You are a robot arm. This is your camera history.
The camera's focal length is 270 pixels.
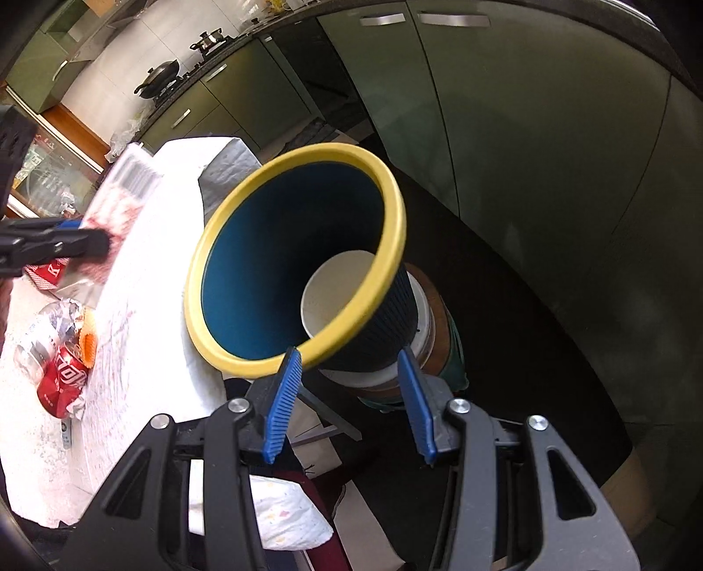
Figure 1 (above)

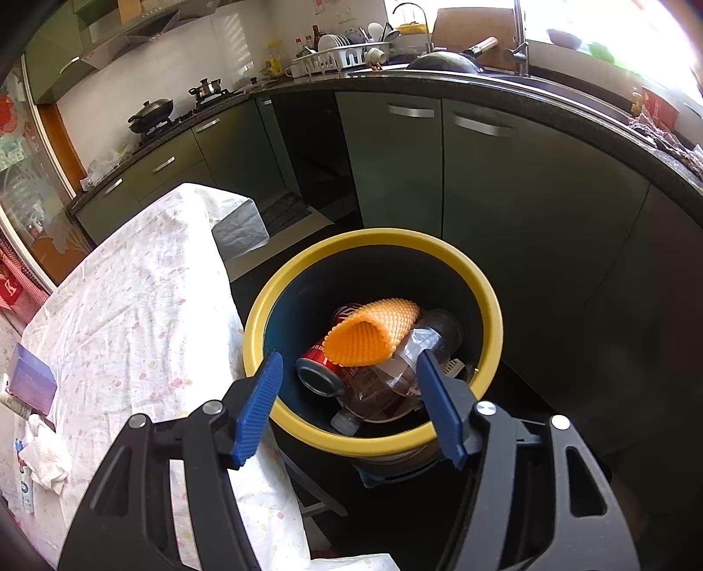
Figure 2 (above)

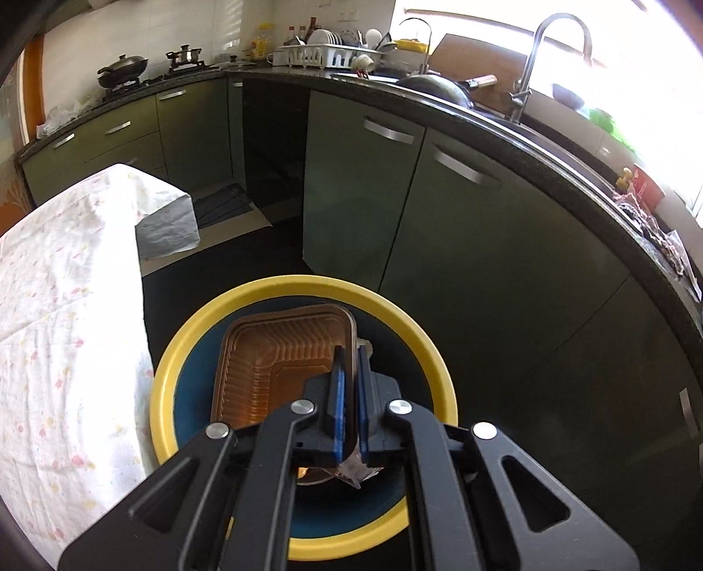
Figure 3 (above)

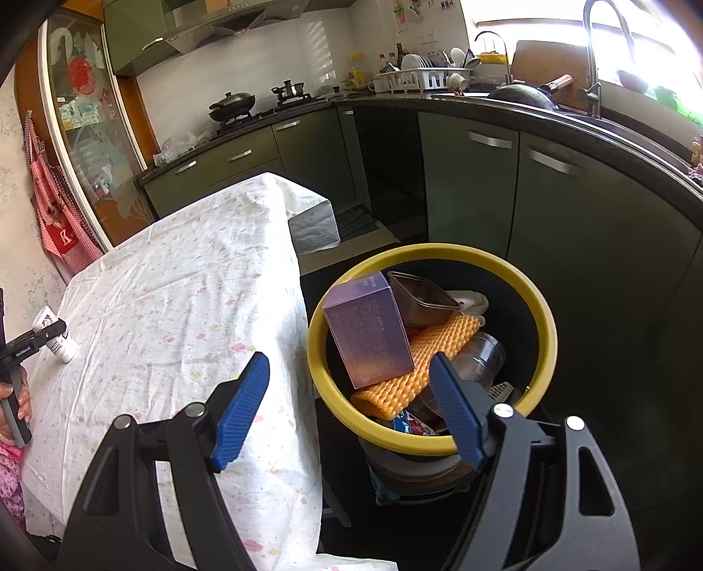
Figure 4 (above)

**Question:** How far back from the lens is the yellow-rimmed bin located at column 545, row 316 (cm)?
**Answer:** Looks like 20.0 cm.

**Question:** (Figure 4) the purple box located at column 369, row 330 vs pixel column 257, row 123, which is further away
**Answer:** Pixel column 257, row 123, by depth.

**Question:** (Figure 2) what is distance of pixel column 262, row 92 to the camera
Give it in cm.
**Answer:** It's roughly 106.4 cm from the lens.

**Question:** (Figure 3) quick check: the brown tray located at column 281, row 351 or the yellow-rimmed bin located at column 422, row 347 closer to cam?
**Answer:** Closer: the brown tray

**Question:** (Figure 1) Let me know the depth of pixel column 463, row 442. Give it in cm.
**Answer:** Estimated at 6.0 cm.

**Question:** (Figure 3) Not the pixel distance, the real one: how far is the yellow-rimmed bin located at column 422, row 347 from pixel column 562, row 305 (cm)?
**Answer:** ~29.5 cm

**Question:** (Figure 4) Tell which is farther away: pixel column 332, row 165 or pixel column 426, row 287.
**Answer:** Pixel column 332, row 165 sits farther back.

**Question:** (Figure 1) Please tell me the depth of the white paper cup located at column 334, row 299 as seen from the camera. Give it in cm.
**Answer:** It's about 29.7 cm away.

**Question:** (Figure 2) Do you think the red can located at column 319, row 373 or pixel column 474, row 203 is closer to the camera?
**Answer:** That would be the red can located at column 319, row 373.

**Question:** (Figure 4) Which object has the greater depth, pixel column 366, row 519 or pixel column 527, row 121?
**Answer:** pixel column 366, row 519

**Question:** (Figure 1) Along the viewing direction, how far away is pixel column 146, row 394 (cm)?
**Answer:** Depth: 16.9 cm.

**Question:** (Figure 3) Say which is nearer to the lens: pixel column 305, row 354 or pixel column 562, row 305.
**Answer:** Pixel column 305, row 354, I think.

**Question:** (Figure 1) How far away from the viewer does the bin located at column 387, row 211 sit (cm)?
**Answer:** 18.2 cm.

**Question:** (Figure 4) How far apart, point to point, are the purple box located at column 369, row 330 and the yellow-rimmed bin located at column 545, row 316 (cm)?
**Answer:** My estimate is 16.6 cm.

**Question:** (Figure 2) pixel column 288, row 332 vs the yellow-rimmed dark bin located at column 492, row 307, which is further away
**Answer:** Farther: pixel column 288, row 332

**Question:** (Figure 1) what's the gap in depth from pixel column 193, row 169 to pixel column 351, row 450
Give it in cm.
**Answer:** I'd say 30.6 cm.

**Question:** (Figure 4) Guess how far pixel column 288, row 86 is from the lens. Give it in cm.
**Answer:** About 137.5 cm.

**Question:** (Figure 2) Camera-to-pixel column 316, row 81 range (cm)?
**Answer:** That's 68.4 cm.

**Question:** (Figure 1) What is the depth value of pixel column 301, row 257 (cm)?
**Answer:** 36.8 cm.

